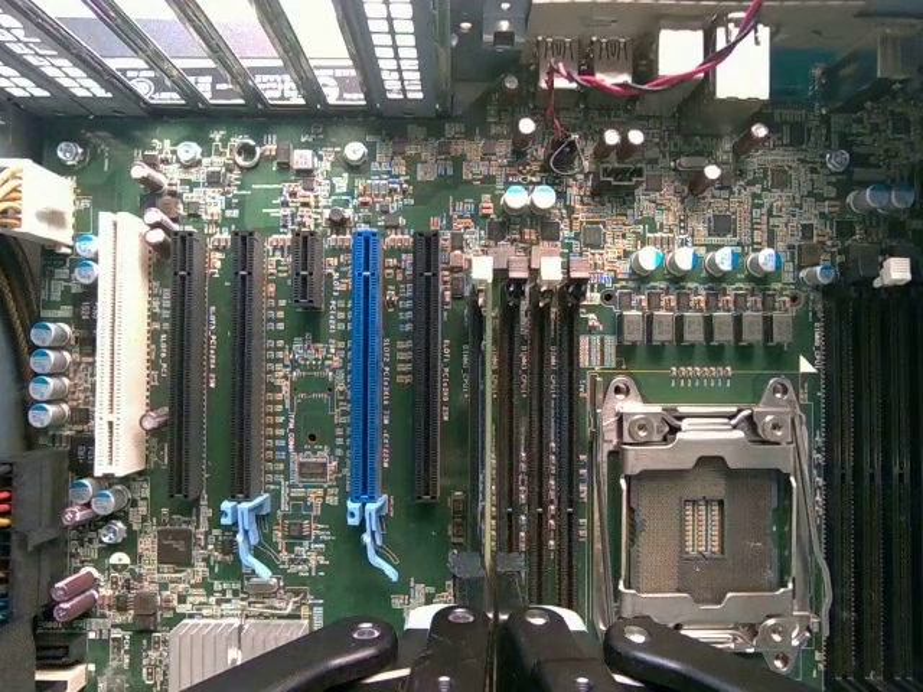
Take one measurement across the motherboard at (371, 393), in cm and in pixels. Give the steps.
True size ≈ 27.1 cm
Edge pixels: (48, 396), (822, 391)
Apparent size = √((822 − 48)² + (396 − 391)²) = 774 px
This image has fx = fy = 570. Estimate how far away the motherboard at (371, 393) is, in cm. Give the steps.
Distance from the camera = focal length × true size / apparent size = 570 × 27.1 / 774 = 20.0 cm
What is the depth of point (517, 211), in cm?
19.7
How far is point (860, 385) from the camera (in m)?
0.20
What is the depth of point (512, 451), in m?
0.20
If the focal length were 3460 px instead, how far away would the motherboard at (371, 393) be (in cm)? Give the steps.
Distance from the camera = focal length × true size / apparent size = 3460 × 27.1 / 774 = 121.1 cm
